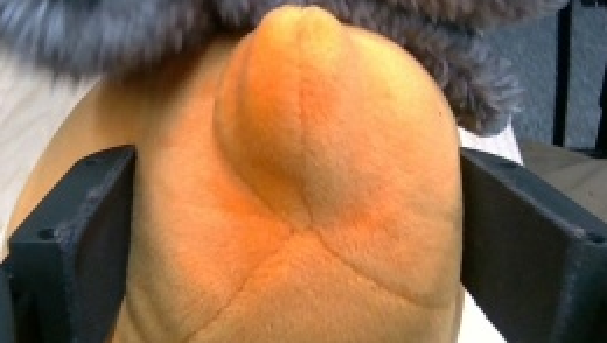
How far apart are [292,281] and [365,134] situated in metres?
0.03

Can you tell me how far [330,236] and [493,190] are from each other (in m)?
0.03

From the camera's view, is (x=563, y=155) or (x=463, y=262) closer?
(x=463, y=262)

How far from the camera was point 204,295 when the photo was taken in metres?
0.08

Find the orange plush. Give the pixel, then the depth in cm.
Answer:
(302, 243), 8.1 cm

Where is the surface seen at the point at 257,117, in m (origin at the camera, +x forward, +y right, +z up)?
(0.076, -0.007, 0.008)

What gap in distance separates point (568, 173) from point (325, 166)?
1.000 feet

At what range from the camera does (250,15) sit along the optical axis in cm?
9.4

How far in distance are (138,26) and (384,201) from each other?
0.174ft

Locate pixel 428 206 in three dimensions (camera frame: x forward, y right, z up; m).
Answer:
(0.085, 0.020, -0.006)

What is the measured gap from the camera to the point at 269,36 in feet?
0.25

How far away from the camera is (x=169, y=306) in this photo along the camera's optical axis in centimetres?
7.9

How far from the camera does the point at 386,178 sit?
0.08 metres

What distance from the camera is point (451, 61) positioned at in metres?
0.11

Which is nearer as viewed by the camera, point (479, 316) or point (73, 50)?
point (73, 50)

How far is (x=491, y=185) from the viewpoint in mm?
87

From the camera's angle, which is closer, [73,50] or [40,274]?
[40,274]

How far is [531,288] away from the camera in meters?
0.08
